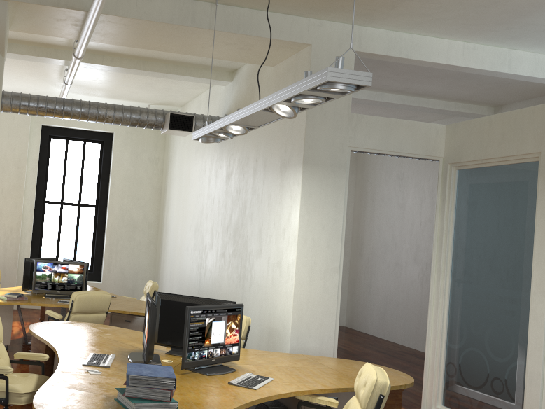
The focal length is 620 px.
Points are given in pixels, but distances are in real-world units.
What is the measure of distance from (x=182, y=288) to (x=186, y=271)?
376 mm

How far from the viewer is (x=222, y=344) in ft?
17.7

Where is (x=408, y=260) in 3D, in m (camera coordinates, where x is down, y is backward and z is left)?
(1.12, -13.41, -2.64)

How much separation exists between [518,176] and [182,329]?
12.5 ft

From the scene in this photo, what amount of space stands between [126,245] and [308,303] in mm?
6978

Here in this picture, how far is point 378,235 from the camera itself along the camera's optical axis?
47.3ft

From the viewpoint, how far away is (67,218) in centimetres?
2028

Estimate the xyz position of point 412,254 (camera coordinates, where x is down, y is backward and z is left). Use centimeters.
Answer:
(100, -1330, -270)

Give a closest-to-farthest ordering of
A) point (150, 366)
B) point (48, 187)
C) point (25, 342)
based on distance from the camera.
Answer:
point (150, 366) < point (25, 342) < point (48, 187)

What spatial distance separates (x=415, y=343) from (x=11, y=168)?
8792mm

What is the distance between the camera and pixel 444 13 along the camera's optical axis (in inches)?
284

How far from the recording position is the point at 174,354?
5.71 metres

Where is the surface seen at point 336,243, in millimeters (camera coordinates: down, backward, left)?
(445, -7427, -698)

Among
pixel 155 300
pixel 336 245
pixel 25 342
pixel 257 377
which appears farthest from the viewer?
pixel 25 342

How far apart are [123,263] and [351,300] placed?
543 centimetres

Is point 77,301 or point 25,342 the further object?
point 25,342

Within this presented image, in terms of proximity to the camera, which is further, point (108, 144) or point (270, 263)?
point (108, 144)

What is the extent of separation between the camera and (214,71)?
9.71m

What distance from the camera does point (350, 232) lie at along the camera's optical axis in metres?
15.4

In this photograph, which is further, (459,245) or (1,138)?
(1,138)

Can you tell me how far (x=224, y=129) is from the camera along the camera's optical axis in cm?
588

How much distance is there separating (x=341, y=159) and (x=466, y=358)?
2576 millimetres

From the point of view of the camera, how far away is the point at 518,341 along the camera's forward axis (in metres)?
6.85
